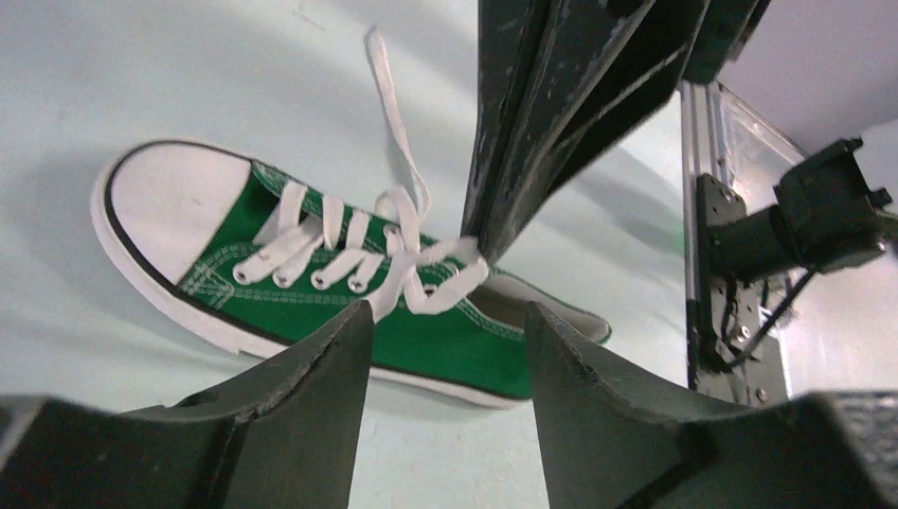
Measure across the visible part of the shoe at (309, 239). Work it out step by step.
Actual size ≈ 21.1 cm
Edges: (92, 193), (531, 286)
Apparent size = √((531 − 92)² + (286 − 193)²) = 449 px
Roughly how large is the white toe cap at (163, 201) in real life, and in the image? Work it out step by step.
Actual size ≈ 5.5 cm
Edges: (134, 245), (200, 146)
Apparent size = √((200 − 134)² + (245 − 146)²) = 119 px
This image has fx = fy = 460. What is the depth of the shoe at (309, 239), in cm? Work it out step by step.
Distance = focal length × actual size / apparent size = 460 × 21.1 / 449 = 21.6 cm
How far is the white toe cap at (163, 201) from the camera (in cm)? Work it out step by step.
Distance = focal length × actual size / apparent size = 460 × 5.5 / 119 = 21.3 cm
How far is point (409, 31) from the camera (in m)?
0.380
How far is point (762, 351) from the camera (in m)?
0.424
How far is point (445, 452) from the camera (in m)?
0.258
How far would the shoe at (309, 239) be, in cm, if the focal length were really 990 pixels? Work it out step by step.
Distance = focal length × actual size / apparent size = 990 × 21.1 / 449 = 46.5 cm
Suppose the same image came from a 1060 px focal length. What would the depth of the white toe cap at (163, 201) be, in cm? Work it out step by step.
Distance = focal length × actual size / apparent size = 1060 × 5.5 / 119 = 49.0 cm
